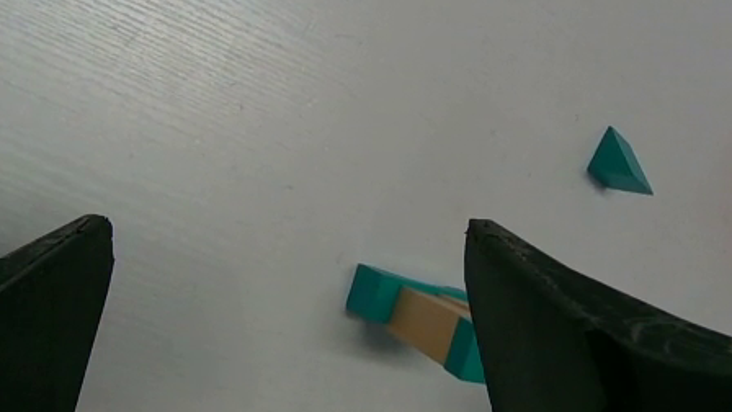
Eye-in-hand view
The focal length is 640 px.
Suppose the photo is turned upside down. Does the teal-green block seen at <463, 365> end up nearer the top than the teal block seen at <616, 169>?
yes
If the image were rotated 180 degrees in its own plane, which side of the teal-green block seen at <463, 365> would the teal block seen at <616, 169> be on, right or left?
left
